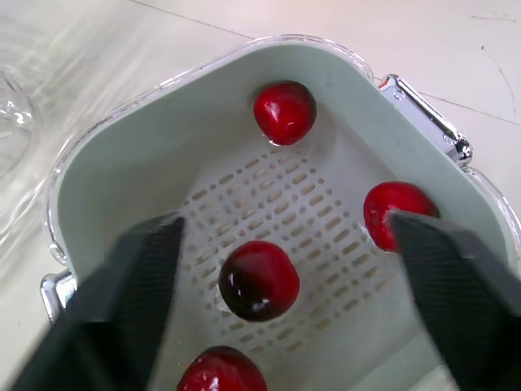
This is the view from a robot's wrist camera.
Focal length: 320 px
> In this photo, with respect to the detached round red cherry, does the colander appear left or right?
left
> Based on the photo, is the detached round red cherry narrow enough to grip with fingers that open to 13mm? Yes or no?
no
